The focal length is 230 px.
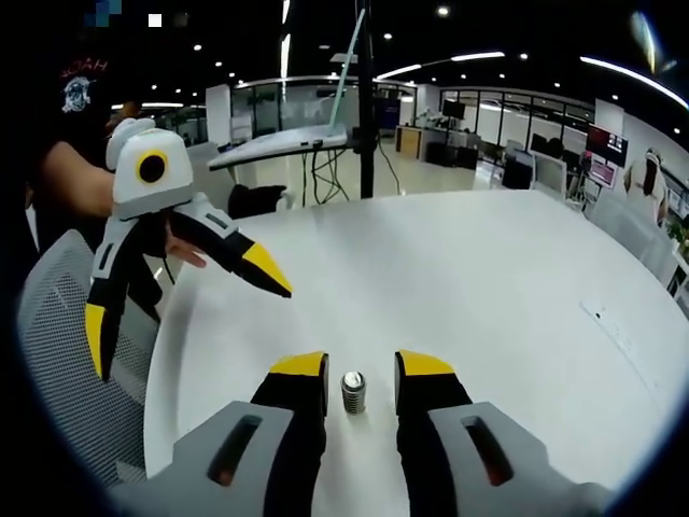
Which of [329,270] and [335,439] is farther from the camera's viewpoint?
[329,270]

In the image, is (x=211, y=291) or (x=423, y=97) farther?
(x=423, y=97)

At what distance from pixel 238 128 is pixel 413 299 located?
6.022 meters

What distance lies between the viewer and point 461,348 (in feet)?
0.635

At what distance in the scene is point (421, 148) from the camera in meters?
4.560

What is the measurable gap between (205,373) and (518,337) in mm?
328

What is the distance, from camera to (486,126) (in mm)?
4548

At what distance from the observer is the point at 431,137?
443.3cm

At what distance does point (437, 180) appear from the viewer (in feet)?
11.954

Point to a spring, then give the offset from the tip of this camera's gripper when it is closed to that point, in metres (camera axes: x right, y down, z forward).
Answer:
(354, 391), offset (-0.004, 0.023, -0.003)

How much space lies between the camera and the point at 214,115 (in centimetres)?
414.0

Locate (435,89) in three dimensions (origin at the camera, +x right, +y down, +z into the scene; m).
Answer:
(2.284, -4.633, 4.933)

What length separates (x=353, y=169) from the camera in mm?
3622

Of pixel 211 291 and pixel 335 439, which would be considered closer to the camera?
pixel 335 439

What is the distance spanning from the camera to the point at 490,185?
12.222 ft

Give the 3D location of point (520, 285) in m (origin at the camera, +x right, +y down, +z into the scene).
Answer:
(0.239, 0.046, 0.264)

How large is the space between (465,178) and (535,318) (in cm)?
451.0

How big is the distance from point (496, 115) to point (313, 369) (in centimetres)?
658.3
